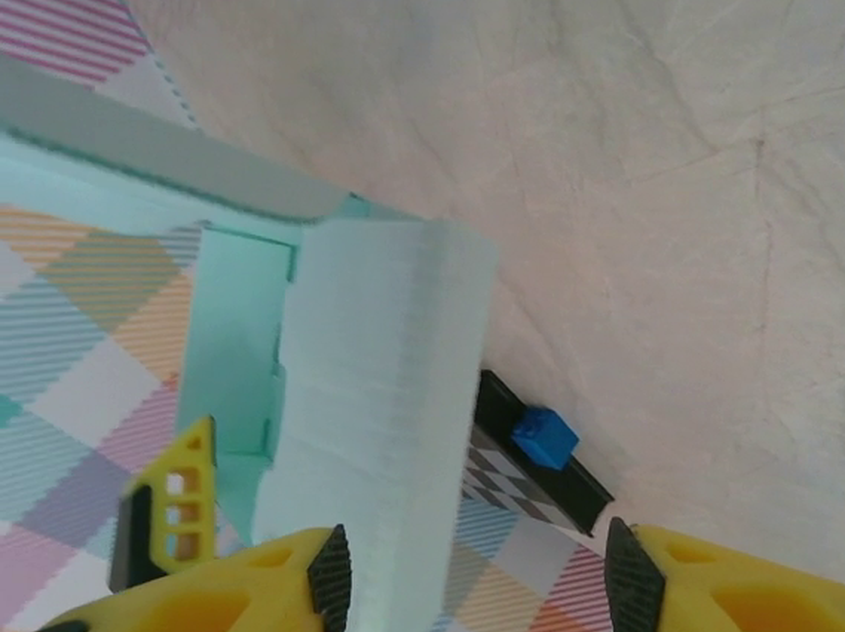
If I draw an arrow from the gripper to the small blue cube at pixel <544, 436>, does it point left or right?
Right
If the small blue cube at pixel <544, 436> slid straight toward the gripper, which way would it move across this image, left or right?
Left
